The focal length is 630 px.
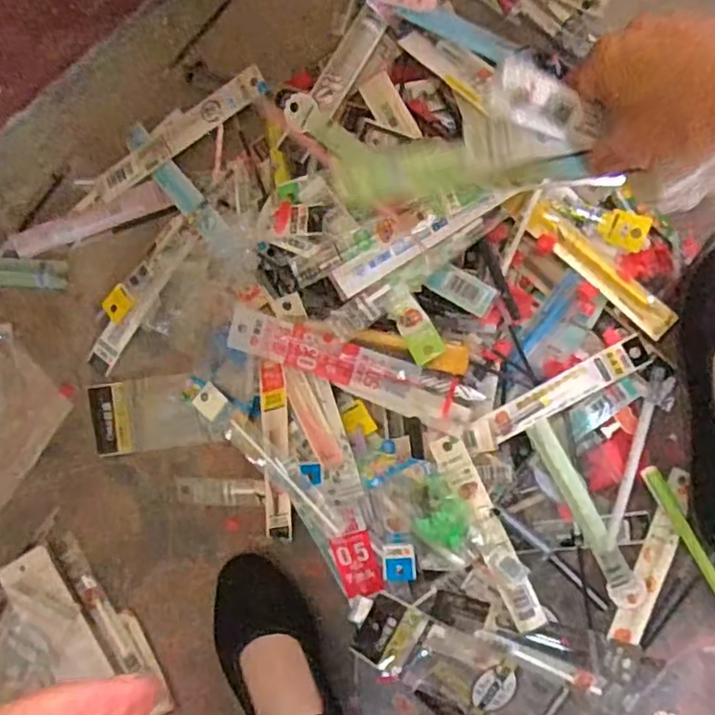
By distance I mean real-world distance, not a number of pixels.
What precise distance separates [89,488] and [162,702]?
0.208m

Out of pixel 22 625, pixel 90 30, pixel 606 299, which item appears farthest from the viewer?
pixel 22 625

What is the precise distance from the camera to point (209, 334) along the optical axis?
55.9cm

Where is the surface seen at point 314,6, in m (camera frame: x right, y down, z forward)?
(-0.038, -0.308, 0.553)

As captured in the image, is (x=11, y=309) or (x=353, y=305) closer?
(x=353, y=305)

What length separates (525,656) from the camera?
525 mm

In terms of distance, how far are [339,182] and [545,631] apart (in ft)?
1.341

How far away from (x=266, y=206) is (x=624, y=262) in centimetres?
29.9

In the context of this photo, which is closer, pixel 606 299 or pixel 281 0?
pixel 606 299

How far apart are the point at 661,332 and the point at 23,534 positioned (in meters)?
0.611

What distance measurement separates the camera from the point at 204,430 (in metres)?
0.575

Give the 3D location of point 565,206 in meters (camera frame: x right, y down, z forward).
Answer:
(0.165, -0.120, 0.499)

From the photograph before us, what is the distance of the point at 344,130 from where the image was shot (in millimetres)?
510

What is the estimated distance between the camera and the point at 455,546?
503 millimetres

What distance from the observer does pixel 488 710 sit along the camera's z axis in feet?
1.757

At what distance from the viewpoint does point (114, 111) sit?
0.593 m

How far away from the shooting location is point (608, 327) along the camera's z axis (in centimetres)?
49.6

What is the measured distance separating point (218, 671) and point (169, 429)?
0.224m

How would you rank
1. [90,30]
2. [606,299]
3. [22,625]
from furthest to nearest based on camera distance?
[22,625] > [90,30] > [606,299]

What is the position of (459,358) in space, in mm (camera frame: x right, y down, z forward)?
(81, 1, 501)

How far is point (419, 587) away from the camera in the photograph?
543mm

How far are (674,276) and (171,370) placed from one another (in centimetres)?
43.6
